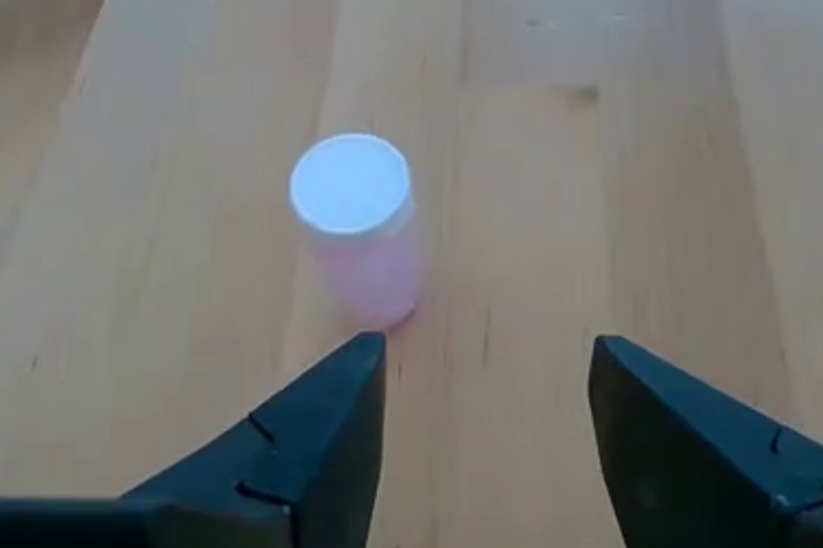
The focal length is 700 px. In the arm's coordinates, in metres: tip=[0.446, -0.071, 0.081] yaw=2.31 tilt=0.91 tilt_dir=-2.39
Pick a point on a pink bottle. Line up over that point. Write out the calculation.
Pink bottle: at (358, 258)
Spot straight below the gripper: (476, 495)
Offset right in the picture: about -0.027 m
Offset up in the picture: about 0.042 m
Picture right, in the arm's axes = (cos(yaw), sin(yaw)) = (cos(2.31), sin(2.31)) = (-0.674, 0.739)
Picture up, in the arm's axes = (-sin(yaw), cos(yaw)) = (-0.739, -0.674)
Move = offset right * picture right + offset up * picture up = -0.027 * (-0.674, 0.739) + 0.042 * (-0.739, -0.674) = (-0.013, -0.048) m
New position = tip + move = (0.446, -0.071) + (-0.013, -0.048) = (0.433, -0.119) m
Distance to move = sqrt((-0.013)^2 + (-0.048)^2) = 0.050 m
Lined up to begin with (within 0.02 m)? 0.050 >= 0.02, so no
